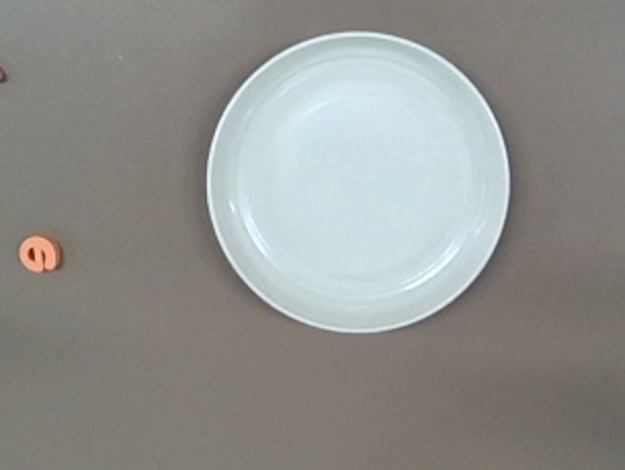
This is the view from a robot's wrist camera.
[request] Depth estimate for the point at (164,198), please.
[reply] Roughly 55.7 centimetres.
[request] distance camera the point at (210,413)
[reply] Roughly 58.4 centimetres.
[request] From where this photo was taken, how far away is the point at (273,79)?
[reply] Roughly 51.8 centimetres.
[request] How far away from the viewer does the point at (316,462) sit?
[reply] Roughly 58.5 centimetres.
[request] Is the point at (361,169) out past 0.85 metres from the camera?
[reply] No.
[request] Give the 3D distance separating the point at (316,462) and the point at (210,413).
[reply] Roughly 8.6 centimetres.
